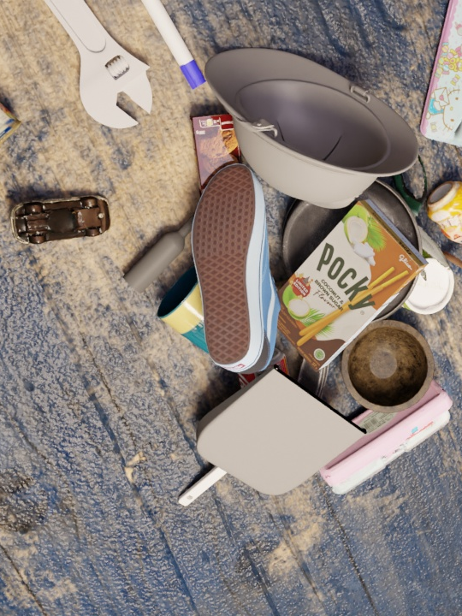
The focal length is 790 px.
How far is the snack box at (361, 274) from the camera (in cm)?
91.4
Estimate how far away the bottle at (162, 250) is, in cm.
94.4
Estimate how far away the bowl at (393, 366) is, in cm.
104.6
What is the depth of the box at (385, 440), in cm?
107.5
